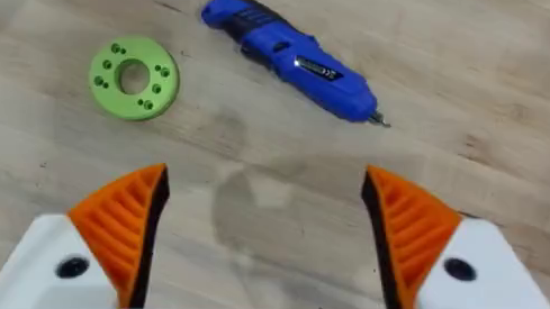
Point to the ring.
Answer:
[134,75]

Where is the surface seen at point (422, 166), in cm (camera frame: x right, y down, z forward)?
(15.9, 1.3, 45.4)

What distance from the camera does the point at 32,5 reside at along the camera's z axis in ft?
1.416

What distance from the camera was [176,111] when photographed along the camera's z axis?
43.8 centimetres

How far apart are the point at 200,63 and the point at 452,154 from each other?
0.291m

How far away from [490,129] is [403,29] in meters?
0.145

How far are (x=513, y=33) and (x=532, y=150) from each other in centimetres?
13.0

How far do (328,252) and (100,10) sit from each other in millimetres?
359

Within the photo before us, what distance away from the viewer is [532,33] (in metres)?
0.466

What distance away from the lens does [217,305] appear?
0.435 meters

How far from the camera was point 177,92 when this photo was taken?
43.4cm

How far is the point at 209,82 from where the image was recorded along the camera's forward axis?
44.2 cm

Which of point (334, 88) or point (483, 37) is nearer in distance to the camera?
point (334, 88)

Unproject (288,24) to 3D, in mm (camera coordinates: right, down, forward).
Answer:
(13, -134, 421)

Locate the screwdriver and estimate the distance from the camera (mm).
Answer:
[291, 56], 408 mm

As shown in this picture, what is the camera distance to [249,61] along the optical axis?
17.51 inches

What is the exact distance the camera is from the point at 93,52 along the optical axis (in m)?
0.434
